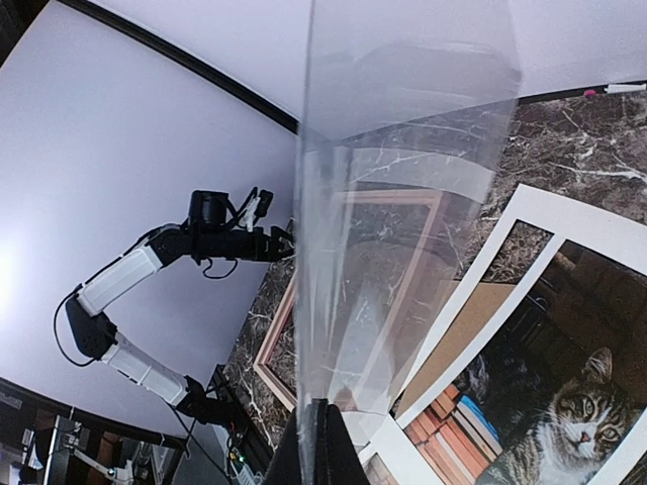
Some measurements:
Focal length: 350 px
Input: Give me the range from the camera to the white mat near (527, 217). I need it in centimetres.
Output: 37.8
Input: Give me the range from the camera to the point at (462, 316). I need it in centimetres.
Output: 40.2
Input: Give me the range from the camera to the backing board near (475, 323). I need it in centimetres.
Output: 38.1
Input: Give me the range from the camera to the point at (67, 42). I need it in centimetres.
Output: 64.7
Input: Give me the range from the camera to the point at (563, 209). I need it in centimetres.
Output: 33.6
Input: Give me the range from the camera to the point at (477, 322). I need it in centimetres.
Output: 37.8
